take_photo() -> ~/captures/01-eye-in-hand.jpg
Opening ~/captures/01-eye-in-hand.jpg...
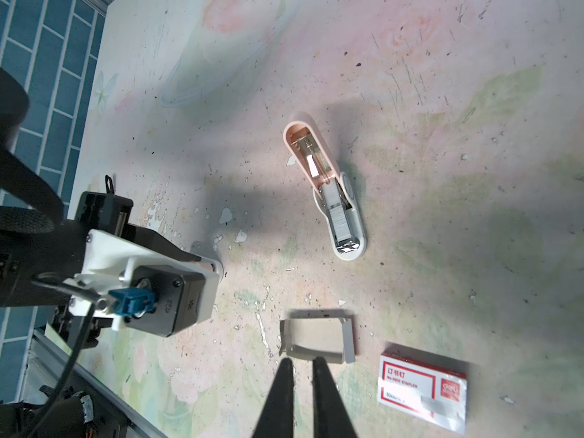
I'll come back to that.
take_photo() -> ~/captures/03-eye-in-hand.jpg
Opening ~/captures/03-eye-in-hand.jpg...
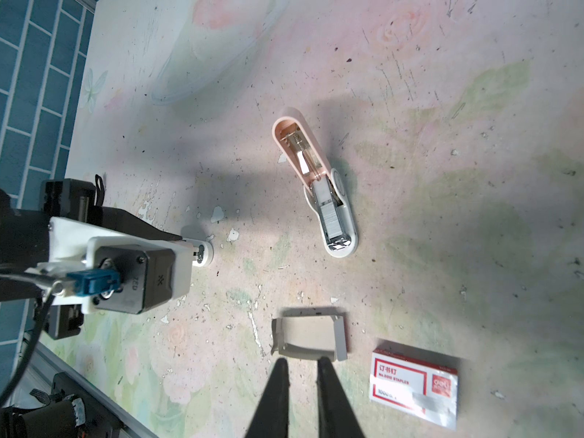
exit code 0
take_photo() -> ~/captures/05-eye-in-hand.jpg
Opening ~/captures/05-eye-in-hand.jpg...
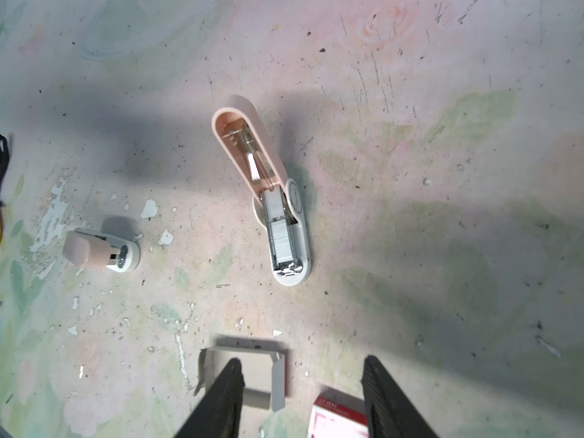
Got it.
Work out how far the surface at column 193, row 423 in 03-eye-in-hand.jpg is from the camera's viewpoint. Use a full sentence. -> By my estimate, the surface at column 193, row 423 in 03-eye-in-hand.jpg is 25.8 cm from the camera.
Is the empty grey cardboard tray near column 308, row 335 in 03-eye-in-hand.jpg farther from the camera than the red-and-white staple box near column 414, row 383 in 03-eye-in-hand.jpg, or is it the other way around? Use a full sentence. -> For the empty grey cardboard tray near column 308, row 335 in 03-eye-in-hand.jpg versus the red-and-white staple box near column 414, row 383 in 03-eye-in-hand.jpg, the deeper object is the empty grey cardboard tray.
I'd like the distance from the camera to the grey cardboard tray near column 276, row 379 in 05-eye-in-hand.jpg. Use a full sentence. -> From the lens, the grey cardboard tray near column 276, row 379 in 05-eye-in-hand.jpg is about 15.4 cm away.
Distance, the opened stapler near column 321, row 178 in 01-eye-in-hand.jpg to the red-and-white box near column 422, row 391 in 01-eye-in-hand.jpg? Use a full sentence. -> distance from the opened stapler near column 321, row 178 in 01-eye-in-hand.jpg to the red-and-white box near column 422, row 391 in 01-eye-in-hand.jpg is roughly 15.6 cm
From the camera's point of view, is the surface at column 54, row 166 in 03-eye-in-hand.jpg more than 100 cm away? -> no
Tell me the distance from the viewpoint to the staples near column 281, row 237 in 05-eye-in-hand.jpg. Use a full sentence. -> From where the picture was taken, the staples near column 281, row 237 in 05-eye-in-hand.jpg is about 16.5 cm away.
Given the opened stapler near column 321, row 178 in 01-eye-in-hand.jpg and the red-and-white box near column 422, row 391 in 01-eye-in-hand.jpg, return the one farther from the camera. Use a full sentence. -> Between the opened stapler near column 321, row 178 in 01-eye-in-hand.jpg and the red-and-white box near column 422, row 391 in 01-eye-in-hand.jpg, the greater distance from the camera belongs to the opened stapler.
